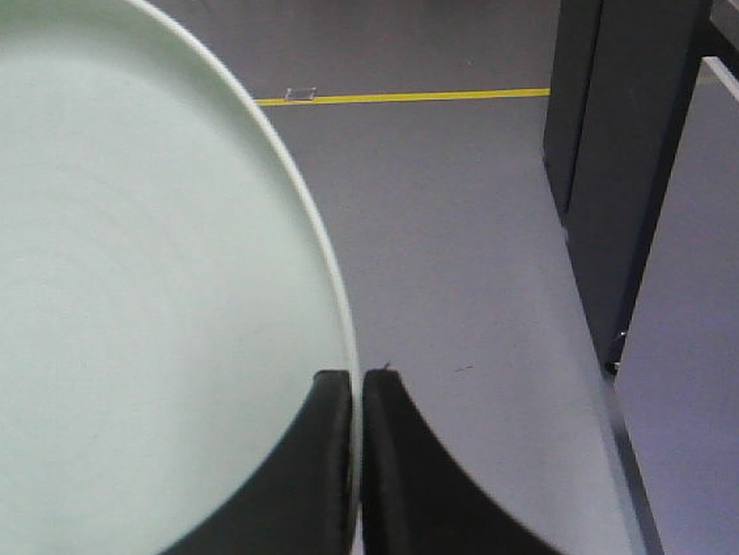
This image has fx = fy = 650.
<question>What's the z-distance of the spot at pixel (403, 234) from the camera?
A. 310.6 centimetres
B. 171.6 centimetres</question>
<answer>B.</answer>
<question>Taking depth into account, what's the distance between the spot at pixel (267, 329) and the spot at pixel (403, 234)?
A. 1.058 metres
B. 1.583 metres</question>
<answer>B.</answer>
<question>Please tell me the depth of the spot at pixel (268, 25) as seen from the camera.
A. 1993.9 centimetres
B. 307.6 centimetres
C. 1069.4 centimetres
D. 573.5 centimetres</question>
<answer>B.</answer>
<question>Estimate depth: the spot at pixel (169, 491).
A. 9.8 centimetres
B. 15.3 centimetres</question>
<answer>B.</answer>
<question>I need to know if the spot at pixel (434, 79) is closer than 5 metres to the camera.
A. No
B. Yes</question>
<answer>B.</answer>
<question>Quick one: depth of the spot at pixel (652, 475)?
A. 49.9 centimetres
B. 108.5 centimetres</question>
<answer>B.</answer>
